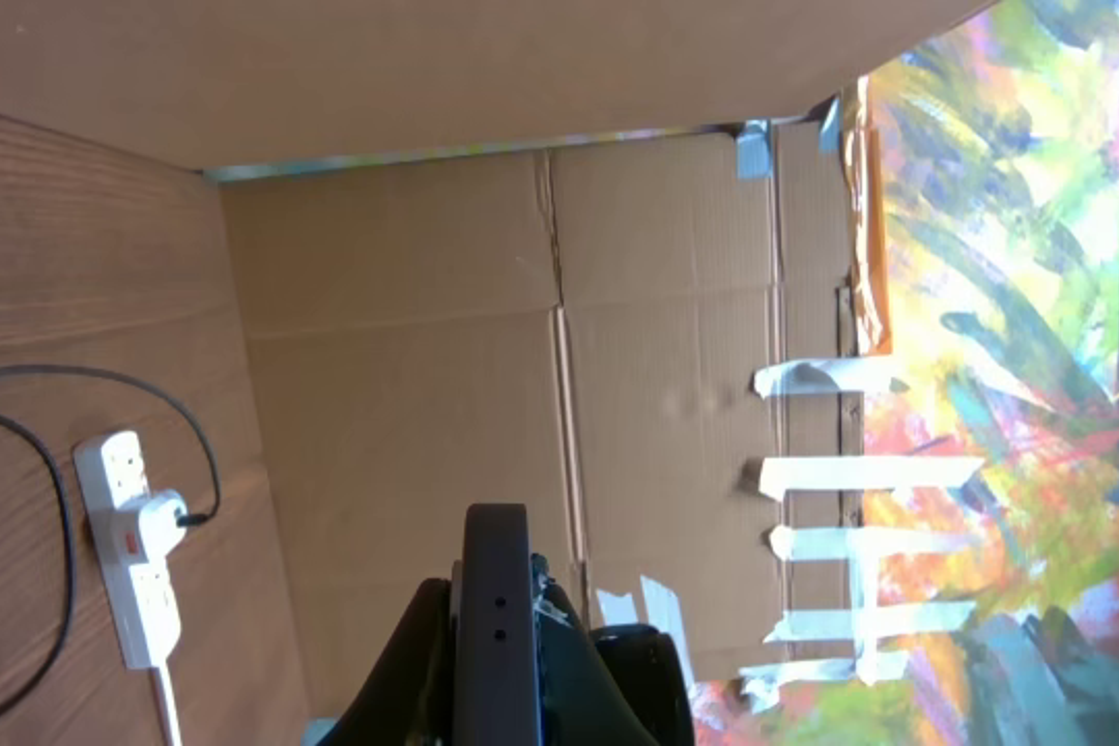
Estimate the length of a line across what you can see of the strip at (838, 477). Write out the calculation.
Actual size ≈ 31.9 cm
Endpoints: (759, 480), (974, 472)
Size in the image = √((974 − 759)² + (480 − 472)²) = 215 px
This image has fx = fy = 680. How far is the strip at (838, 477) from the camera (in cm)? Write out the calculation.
Depth = focal length × actual size ÷ size in the image = 680 × 31.9 ÷ 215 = 100.9 cm
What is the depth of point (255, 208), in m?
0.898
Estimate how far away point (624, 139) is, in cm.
88.5
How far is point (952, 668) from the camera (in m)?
1.032
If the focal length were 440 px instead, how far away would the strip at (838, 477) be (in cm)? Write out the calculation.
Depth = focal length × actual size ÷ size in the image = 440 × 31.9 ÷ 215 = 65.3 cm
